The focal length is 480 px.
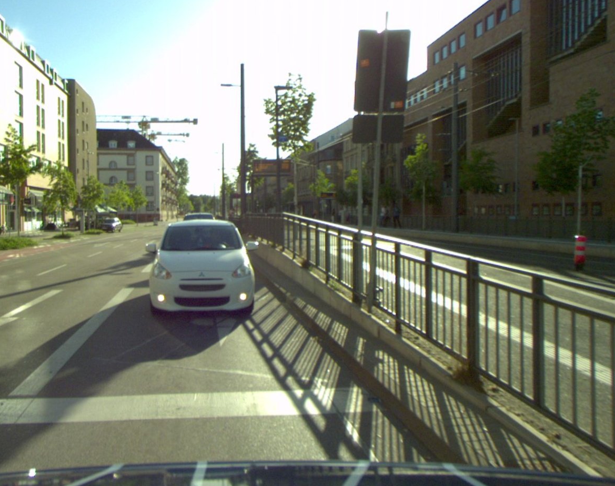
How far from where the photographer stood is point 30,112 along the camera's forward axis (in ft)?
140

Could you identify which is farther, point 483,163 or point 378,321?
point 483,163

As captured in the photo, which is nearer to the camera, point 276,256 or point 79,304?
point 79,304

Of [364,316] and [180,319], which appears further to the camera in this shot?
[180,319]

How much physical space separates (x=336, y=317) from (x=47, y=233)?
4149 centimetres

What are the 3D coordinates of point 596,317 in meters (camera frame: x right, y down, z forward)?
(3.55, 0.95, 7.23)

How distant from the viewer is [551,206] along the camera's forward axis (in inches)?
1655

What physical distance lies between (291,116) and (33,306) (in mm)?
10496

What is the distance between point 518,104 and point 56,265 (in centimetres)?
4556

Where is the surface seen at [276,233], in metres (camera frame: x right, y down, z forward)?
(-0.97, -0.25, 13.18)

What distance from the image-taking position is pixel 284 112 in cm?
1692

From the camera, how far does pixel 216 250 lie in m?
9.27

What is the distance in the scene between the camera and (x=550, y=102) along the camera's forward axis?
144ft

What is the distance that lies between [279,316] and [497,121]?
48.5 metres

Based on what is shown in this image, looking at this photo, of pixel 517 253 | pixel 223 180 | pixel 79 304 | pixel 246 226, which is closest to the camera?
pixel 79 304

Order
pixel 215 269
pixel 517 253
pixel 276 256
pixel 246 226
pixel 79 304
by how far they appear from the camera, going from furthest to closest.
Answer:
pixel 246 226 → pixel 517 253 → pixel 276 256 → pixel 79 304 → pixel 215 269

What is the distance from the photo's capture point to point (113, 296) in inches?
379

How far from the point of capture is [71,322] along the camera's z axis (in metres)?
7.11

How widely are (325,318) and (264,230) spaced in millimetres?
8576

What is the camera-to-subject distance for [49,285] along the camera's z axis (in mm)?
10933

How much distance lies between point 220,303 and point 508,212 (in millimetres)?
44682

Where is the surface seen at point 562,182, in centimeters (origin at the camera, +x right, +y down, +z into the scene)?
(1618, -413, 3640)

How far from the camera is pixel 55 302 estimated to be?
347 inches
